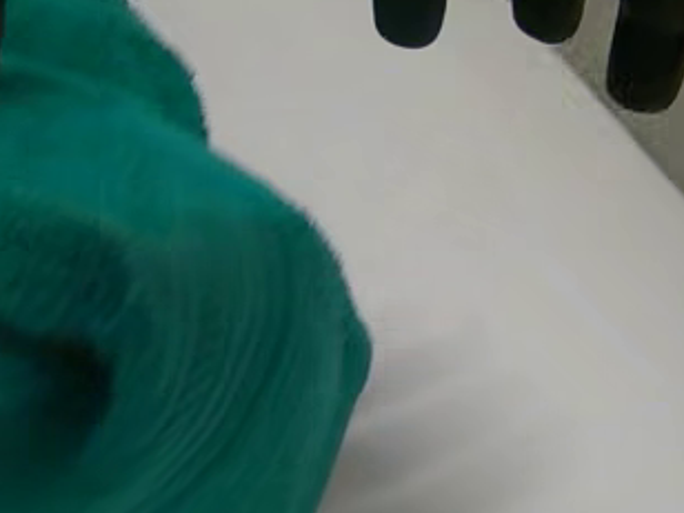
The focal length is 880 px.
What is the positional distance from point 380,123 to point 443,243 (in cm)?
8.0

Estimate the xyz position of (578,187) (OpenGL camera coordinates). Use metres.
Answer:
(0.143, 0.041, -0.531)

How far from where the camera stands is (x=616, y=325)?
0.436 metres

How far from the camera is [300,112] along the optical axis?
1.357 ft

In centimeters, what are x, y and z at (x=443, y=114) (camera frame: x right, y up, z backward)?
(5.6, 7.8, -49.4)

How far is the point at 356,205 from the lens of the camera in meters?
0.384

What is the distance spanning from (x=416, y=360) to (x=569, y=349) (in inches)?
3.88

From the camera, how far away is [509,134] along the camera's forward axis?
0.527 m

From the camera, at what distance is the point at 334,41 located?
1.579 feet

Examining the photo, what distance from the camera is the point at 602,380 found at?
393 mm

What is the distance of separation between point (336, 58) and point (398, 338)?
0.620 ft

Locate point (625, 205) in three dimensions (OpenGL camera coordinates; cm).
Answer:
(18.0, 3.2, -55.7)

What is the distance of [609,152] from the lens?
0.605m

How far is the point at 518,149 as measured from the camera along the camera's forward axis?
1.698 feet

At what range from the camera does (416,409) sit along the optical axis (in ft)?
1.034
